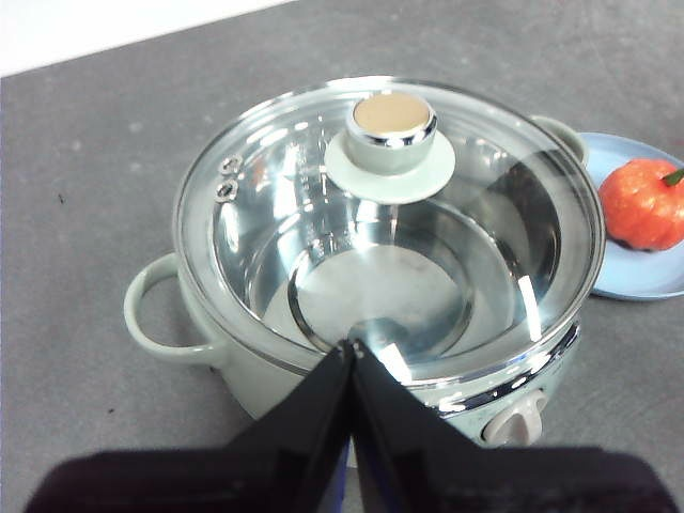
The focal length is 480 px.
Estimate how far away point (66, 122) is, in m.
0.574
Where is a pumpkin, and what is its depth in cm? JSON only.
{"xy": [642, 192], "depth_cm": 39.4}
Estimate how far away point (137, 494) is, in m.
0.052
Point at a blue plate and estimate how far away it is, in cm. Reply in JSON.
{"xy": [633, 275], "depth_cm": 41.1}
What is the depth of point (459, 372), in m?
0.208
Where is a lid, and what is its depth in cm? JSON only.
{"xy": [471, 307], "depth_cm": 30.5}
